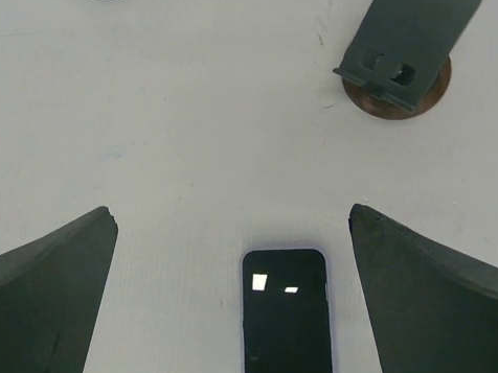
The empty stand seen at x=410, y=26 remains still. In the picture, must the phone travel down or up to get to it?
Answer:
up
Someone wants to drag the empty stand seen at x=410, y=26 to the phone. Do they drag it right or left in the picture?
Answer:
left
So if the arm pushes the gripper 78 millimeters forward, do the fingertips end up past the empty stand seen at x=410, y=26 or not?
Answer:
Nope
